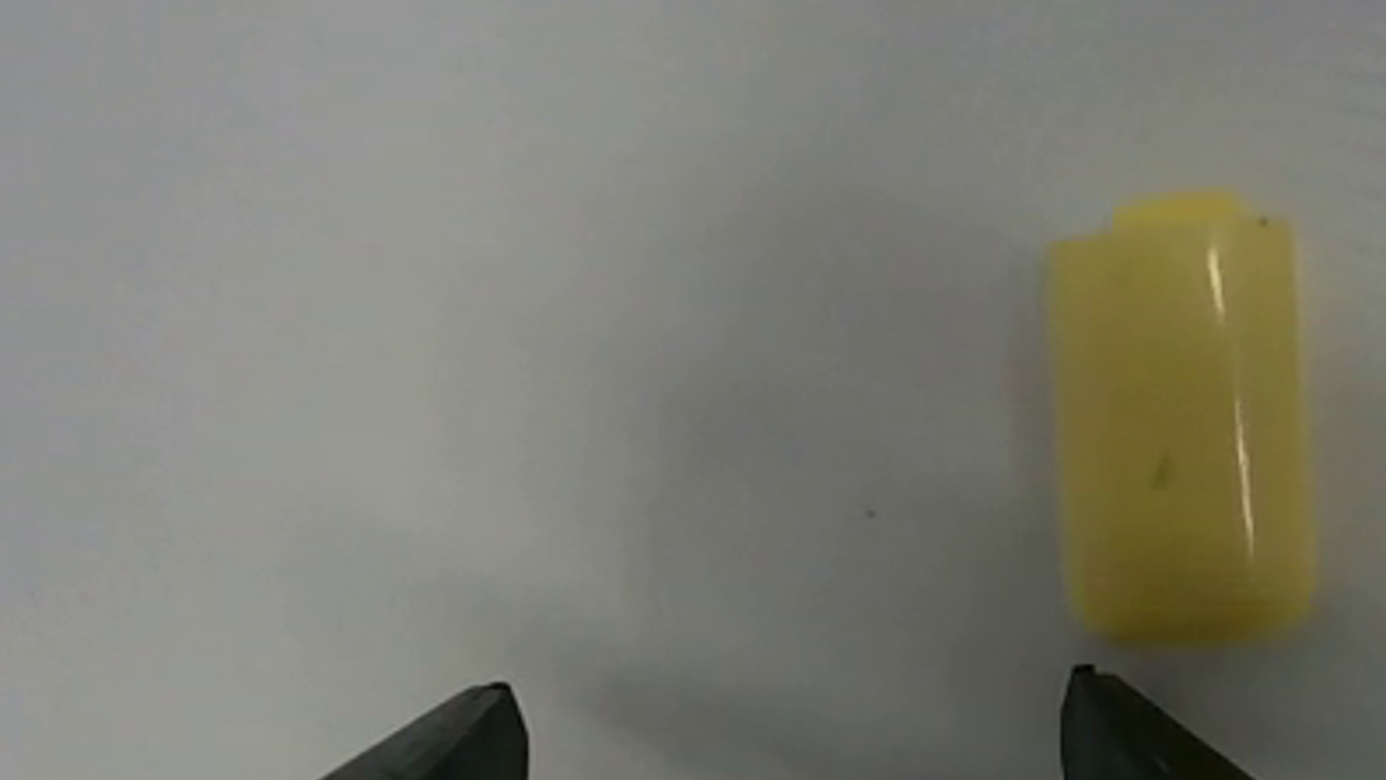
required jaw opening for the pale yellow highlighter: 23 mm
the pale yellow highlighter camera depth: 129 mm
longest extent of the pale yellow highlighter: 43 mm
